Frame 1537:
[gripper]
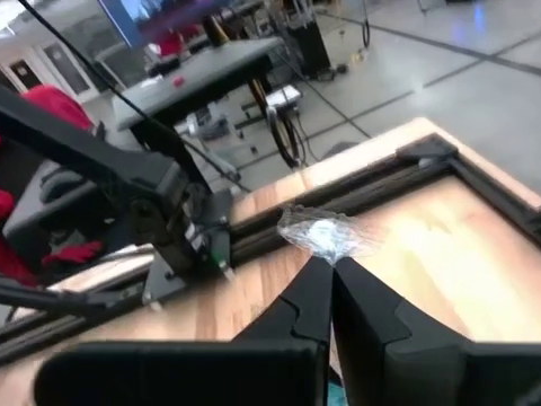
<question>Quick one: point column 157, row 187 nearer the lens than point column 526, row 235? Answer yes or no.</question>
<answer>no</answer>
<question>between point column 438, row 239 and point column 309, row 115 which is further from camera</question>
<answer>point column 309, row 115</answer>
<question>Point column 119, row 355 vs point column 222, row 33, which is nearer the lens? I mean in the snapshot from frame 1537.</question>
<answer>point column 119, row 355</answer>
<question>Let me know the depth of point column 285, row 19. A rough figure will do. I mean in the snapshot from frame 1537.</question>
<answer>approximately 3809 millimetres</answer>
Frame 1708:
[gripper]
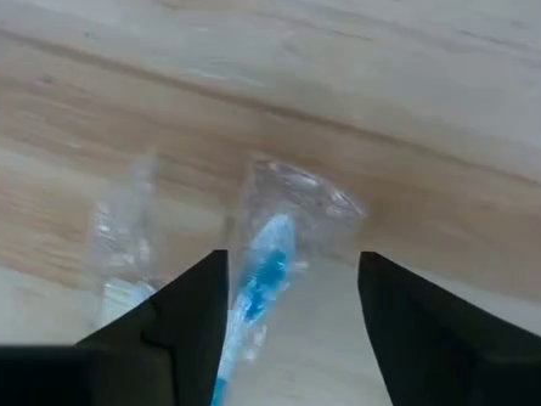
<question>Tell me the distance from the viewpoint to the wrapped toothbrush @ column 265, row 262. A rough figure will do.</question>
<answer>approximately 127 millimetres</answer>
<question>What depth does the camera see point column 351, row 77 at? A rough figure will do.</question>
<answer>approximately 106 millimetres</answer>
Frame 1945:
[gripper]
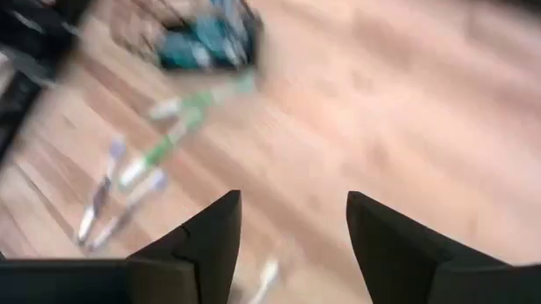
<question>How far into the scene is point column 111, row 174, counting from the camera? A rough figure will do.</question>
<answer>approximately 456 millimetres</answer>
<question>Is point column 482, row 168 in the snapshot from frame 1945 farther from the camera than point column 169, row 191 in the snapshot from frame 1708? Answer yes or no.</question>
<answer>yes</answer>
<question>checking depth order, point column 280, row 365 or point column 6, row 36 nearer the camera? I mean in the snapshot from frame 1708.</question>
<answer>point column 6, row 36</answer>
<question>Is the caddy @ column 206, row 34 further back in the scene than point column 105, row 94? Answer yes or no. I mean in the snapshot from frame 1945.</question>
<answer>no</answer>
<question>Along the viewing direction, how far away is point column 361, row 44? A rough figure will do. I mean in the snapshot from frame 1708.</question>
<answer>approximately 103 millimetres</answer>
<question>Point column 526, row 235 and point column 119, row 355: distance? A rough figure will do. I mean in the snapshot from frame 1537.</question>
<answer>approximately 393 millimetres</answer>
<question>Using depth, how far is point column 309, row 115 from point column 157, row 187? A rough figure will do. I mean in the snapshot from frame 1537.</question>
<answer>approximately 2883 millimetres</answer>
